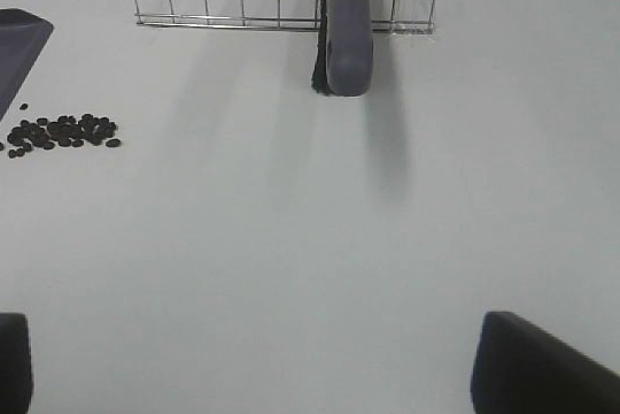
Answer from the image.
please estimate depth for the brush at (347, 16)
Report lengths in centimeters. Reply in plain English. Looks like 35.2cm.
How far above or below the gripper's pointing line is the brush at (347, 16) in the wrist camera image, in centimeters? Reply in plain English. 5.3cm up in the wrist view.
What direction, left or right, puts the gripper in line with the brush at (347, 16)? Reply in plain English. Right.
